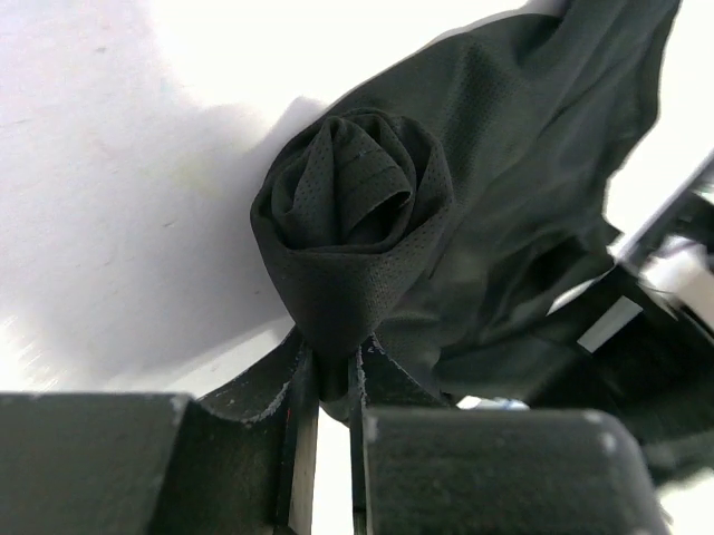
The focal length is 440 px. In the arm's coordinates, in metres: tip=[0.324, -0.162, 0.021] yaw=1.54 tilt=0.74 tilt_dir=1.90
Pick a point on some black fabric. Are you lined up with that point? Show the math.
Black fabric: pixel (427, 217)
Where the gripper would land if it went straight down: (313, 300)
Error right in the image ≈ 0.013 m
Error up in the image ≈ 0.046 m
Image right, in the arm's axes = (cos(yaw), sin(yaw)) = (cos(1.54), sin(1.54)) = (0.031, 1.000)
Image up, in the arm's axes = (-sin(yaw), cos(yaw)) = (-1.000, 0.031)
Move = error right × image right + error up × image up = 0.013 × (0.031, 1.000) + 0.046 × (-1.000, 0.031) = (-0.046, 0.014) m
Goal = tip + move = (0.324, -0.162) + (-0.046, 0.014) = (0.278, -0.148) m
Length of the move = √((-0.046)² + 0.014²) = 0.048 m
Lined up (within 0.02 m)? 0.048 ≥ 0.02, so no
